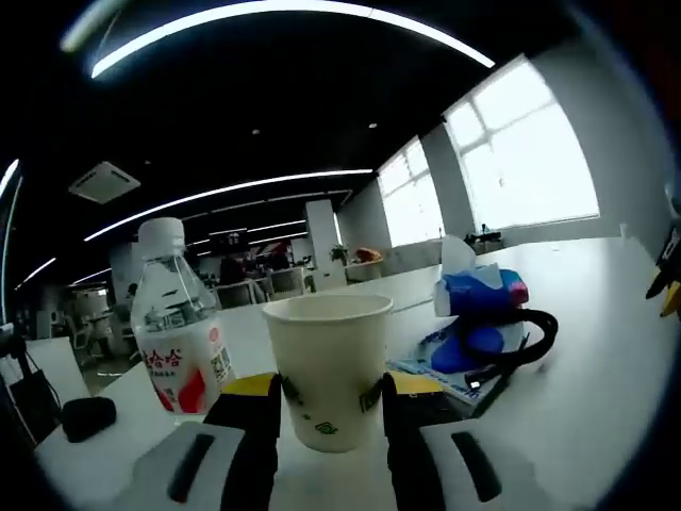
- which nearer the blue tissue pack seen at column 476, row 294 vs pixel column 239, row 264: the blue tissue pack seen at column 476, row 294
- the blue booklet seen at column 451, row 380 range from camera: 6 inches
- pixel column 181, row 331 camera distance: 4 inches
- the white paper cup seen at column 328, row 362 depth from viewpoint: 3 inches
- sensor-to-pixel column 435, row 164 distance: 119 inches
